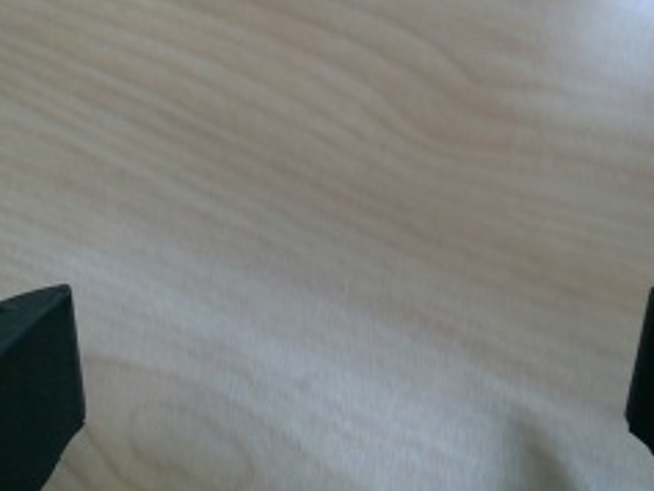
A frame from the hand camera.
Of the two, the spot at (445, 56) and the spot at (180, 415), the farther is the spot at (445, 56).
From where the picture was taken, the spot at (487, 307) is about 0.129 meters away.
The spot at (144, 84) is at a depth of 0.160 meters.
From where the picture was taken, the spot at (186, 266) is about 0.130 meters away.
